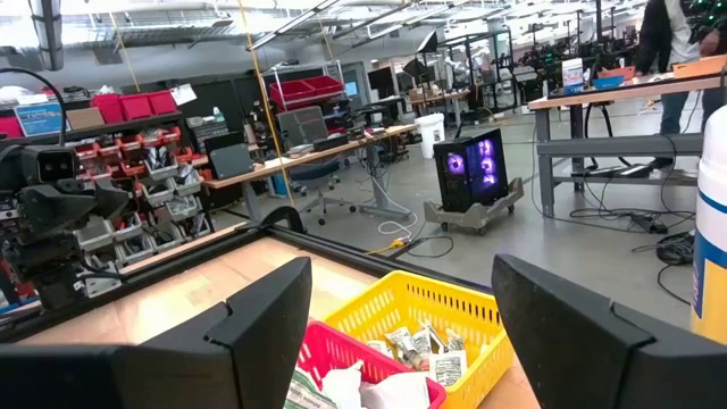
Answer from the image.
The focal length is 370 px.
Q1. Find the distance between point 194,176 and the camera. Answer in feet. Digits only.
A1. 7.5

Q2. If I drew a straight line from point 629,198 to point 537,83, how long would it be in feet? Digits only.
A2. 10.2

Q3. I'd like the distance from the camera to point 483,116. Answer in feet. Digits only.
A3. 18.5

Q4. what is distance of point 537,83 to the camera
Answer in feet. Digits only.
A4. 17.1

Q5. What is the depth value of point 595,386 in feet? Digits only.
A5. 0.2

